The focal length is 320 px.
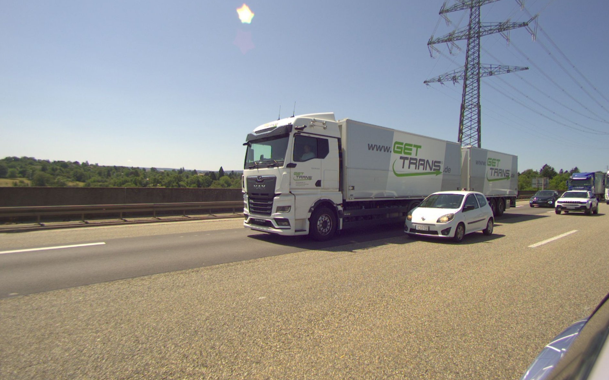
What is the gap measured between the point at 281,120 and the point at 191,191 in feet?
28.5

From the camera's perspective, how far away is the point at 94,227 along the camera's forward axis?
11.7 meters

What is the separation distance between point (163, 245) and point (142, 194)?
7442 mm

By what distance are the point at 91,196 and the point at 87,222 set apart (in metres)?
1.56

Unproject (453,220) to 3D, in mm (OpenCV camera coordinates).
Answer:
(4248, 830, 9231)

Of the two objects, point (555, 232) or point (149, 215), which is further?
point (149, 215)

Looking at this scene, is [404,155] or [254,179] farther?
[404,155]

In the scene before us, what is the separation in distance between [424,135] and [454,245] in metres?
5.62

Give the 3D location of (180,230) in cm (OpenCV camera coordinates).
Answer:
(-435, 135, 1122)

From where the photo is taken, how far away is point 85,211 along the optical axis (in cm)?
1219

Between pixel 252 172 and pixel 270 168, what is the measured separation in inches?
37.6

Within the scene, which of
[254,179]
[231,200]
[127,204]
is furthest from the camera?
[231,200]

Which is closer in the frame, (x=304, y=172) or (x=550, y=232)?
(x=304, y=172)

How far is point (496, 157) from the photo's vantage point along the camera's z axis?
18.0 m

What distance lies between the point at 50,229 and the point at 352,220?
1044 cm

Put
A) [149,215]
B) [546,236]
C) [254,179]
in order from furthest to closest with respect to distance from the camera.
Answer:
[149,215] → [546,236] → [254,179]

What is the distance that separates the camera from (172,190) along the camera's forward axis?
15.5m

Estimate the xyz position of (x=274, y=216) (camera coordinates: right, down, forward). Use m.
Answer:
(-0.84, 0.72, 8.98)

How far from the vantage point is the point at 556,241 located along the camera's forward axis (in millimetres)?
9352

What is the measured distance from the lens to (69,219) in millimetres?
12369

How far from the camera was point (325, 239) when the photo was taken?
30.7 feet

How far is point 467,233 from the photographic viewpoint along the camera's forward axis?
965 cm

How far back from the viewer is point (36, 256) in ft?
22.4
